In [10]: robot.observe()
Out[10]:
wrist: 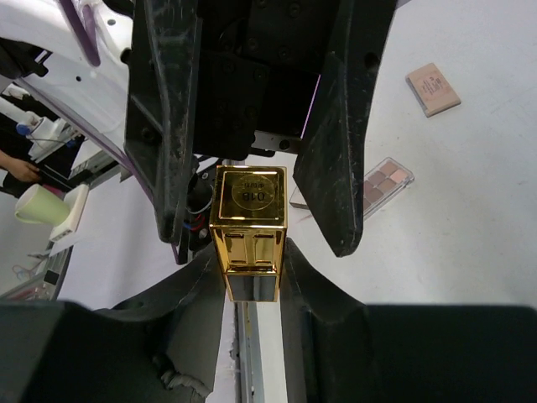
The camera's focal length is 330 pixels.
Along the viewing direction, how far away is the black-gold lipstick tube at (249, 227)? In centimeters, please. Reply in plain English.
The z-distance from the camera to the black-gold lipstick tube at (249, 227) is 11.1 cm.

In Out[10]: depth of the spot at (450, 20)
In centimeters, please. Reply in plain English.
The distance from the camera to the spot at (450, 20) is 56.0 cm.

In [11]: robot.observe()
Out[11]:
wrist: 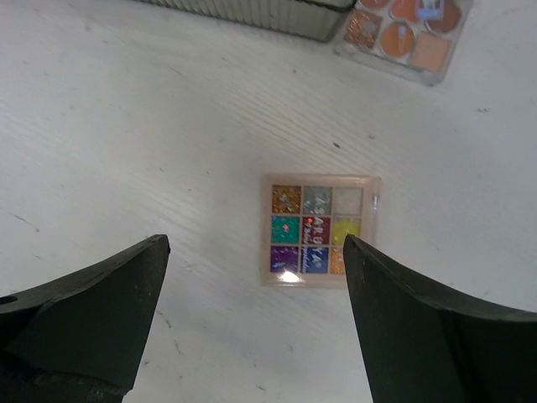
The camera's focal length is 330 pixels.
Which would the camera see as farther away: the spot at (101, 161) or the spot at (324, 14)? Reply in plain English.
Comparing the spot at (324, 14) and the spot at (101, 161), the more distant object is the spot at (101, 161).

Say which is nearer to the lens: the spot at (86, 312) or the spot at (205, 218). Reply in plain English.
The nearer to the camera, of the spot at (86, 312) and the spot at (205, 218), is the spot at (86, 312).

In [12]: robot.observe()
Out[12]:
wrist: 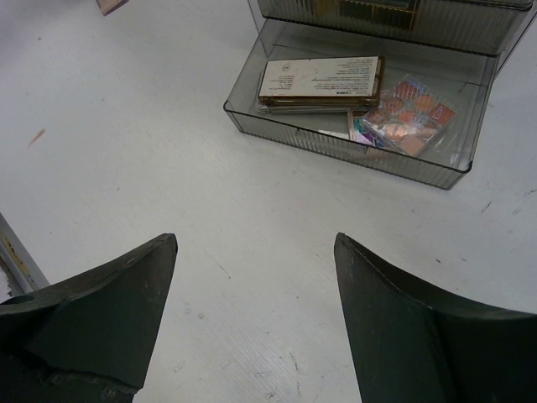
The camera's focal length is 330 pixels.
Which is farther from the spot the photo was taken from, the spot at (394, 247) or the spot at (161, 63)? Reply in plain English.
Of the spot at (394, 247) and the spot at (161, 63), the one sitting further away is the spot at (161, 63).

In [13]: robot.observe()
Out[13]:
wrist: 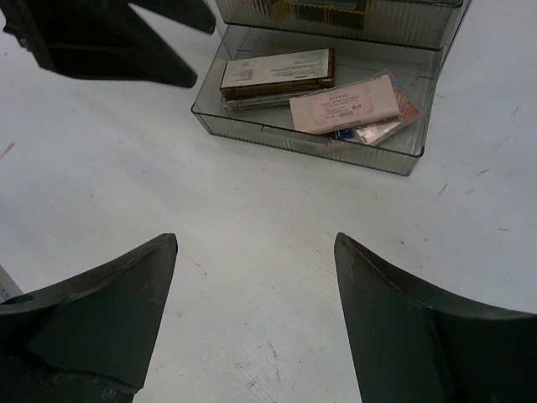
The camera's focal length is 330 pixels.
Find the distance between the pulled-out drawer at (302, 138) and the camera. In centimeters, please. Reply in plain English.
Seen from the camera, the pulled-out drawer at (302, 138) lies at a depth of 33.4 cm.

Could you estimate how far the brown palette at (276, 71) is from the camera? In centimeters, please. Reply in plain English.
The brown palette at (276, 71) has a depth from the camera of 36.5 cm.

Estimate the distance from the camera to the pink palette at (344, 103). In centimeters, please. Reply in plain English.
Relative to the camera, the pink palette at (344, 103) sits at a depth of 33.5 cm.

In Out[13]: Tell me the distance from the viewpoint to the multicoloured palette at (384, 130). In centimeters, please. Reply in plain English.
Measured from the camera, the multicoloured palette at (384, 130) is 33.2 cm away.

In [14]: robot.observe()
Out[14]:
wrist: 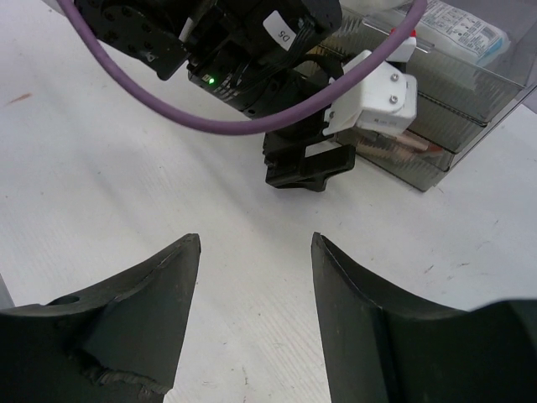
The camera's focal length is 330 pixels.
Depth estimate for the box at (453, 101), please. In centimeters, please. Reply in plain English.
From the viewpoint of this photo, the box at (453, 101) is 32.5 cm away.

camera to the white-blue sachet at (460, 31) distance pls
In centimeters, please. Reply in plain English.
The distance from the camera to the white-blue sachet at (460, 31) is 31.9 cm.

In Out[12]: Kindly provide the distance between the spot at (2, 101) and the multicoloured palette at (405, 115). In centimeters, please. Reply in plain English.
The real-world distance between the spot at (2, 101) and the multicoloured palette at (405, 115) is approximately 57.7 cm.

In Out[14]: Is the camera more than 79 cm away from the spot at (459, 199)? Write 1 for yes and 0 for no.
0

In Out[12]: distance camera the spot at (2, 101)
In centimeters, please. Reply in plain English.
Seen from the camera, the spot at (2, 101) lies at a depth of 50.1 cm.

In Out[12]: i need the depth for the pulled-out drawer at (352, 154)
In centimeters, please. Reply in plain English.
Looking through the camera, the pulled-out drawer at (352, 154) is about 32.7 cm away.

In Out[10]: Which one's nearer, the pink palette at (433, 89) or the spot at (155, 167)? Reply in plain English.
Between the pink palette at (433, 89) and the spot at (155, 167), the one more in the foreground is the spot at (155, 167).

